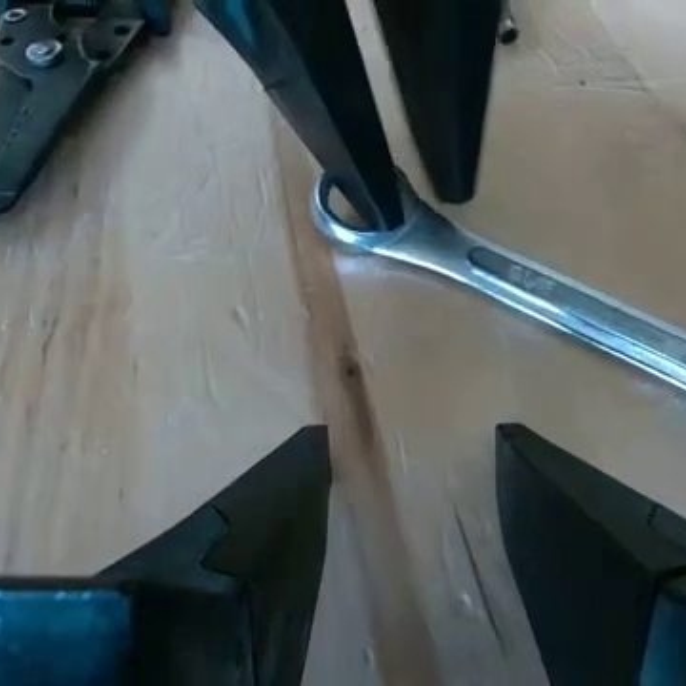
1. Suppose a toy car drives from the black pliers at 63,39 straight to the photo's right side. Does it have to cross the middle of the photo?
Yes
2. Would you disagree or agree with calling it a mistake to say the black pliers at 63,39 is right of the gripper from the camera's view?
Agree
